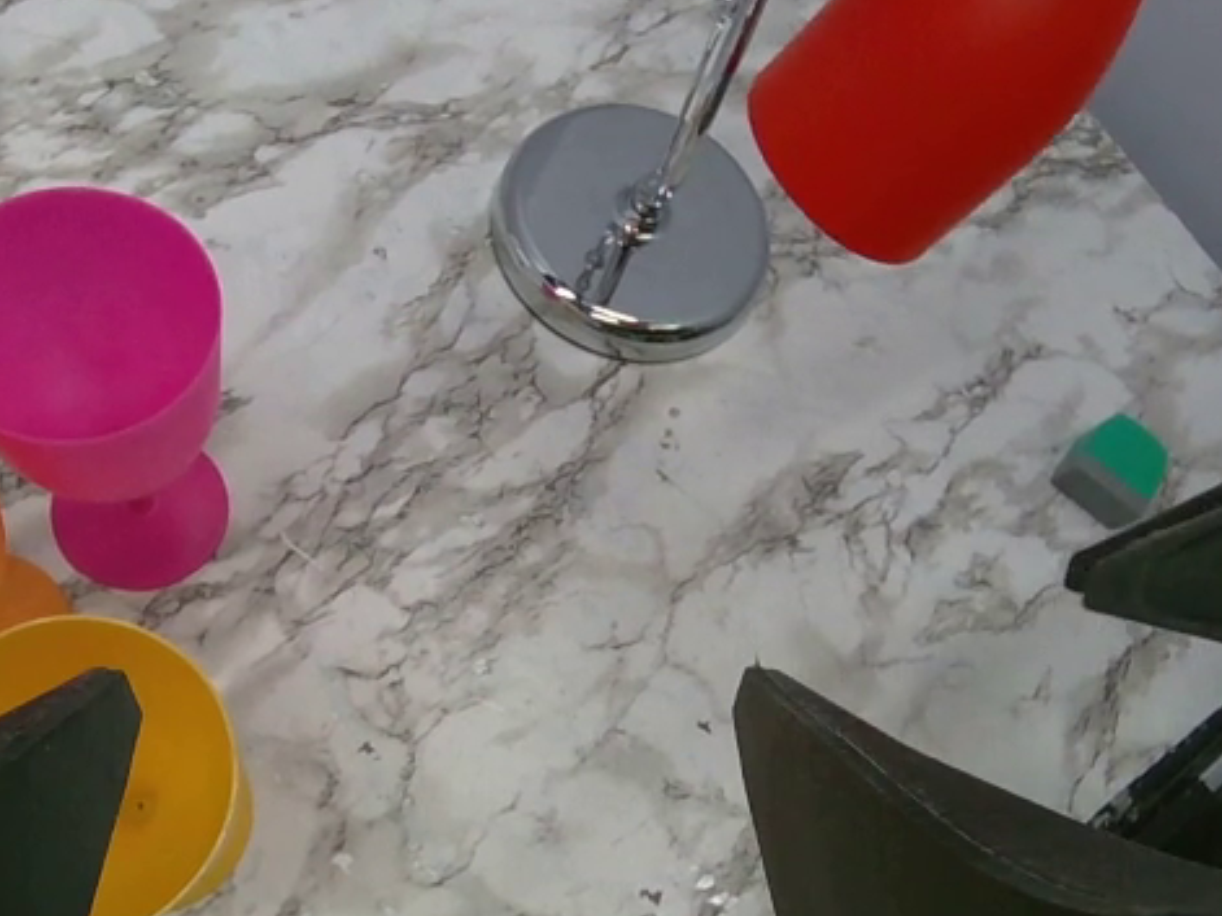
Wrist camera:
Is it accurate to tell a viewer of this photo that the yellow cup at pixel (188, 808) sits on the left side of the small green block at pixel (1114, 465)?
yes
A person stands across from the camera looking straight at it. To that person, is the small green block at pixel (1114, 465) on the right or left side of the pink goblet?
left
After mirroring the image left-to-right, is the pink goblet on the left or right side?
right
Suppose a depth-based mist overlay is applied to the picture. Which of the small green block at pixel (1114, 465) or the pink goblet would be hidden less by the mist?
the pink goblet
